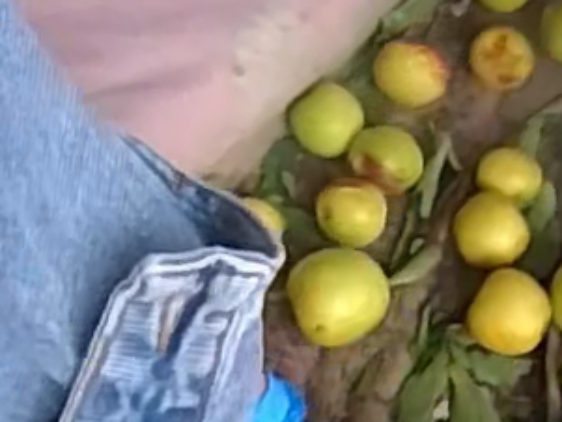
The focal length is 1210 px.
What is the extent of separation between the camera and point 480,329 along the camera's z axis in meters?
0.52

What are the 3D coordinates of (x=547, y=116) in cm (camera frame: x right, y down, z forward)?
(13.3, -4.7, 59.5)

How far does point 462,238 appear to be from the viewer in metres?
0.54

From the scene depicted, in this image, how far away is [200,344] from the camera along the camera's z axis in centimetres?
35.4

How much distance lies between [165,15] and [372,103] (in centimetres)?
12.0

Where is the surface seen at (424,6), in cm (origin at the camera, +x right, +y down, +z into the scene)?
(7.5, -10.7, 63.0)

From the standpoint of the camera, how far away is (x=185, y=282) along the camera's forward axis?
33.2 centimetres

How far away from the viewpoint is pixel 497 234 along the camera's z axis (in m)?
0.53

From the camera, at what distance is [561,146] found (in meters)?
0.59

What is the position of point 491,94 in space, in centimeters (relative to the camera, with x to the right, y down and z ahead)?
(10.7, -5.9, 60.7)

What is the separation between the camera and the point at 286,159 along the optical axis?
1.946 ft

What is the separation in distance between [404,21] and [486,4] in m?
0.05

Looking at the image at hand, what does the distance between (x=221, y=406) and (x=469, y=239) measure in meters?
0.20

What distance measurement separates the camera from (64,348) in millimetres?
347

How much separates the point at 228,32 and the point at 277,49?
0.073 ft

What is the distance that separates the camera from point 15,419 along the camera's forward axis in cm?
37.8

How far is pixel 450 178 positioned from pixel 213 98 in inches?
4.90
